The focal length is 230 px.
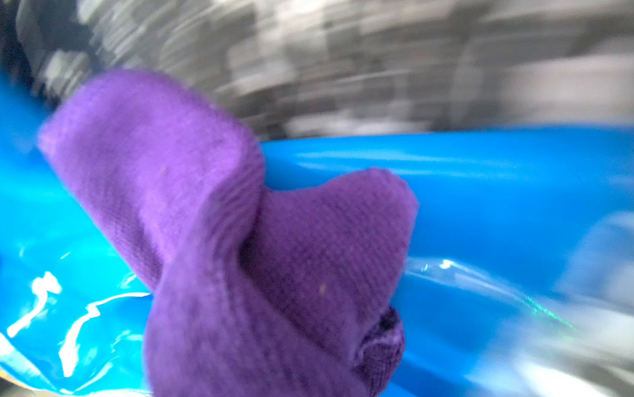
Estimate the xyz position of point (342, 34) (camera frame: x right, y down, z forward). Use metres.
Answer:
(0.007, -0.042, 0.065)

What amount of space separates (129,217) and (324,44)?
0.071 metres

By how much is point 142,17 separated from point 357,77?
81 mm

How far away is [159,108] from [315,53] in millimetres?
46

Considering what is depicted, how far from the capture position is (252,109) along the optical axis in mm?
81

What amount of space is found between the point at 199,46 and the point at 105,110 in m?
0.037

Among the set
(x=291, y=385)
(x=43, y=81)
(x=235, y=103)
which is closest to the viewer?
(x=291, y=385)

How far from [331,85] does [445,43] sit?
1.19 inches

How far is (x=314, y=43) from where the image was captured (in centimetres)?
6.8

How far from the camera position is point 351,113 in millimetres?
72

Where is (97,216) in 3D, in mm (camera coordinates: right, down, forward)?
(-61, 5, 62)

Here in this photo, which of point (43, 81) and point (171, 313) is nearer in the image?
point (171, 313)

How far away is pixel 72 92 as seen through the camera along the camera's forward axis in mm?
107

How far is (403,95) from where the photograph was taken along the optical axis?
0.217 feet

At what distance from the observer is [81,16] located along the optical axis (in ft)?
0.299

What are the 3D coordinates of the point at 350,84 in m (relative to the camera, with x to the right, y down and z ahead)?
(0.010, -0.031, 0.069)

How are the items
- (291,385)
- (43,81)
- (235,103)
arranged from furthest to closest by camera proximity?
(43,81)
(235,103)
(291,385)

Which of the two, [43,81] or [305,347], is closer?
[305,347]

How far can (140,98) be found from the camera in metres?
0.063

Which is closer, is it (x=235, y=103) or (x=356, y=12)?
(x=356, y=12)

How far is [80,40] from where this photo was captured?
0.095m

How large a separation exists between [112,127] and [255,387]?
2.88 inches

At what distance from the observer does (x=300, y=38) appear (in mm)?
69
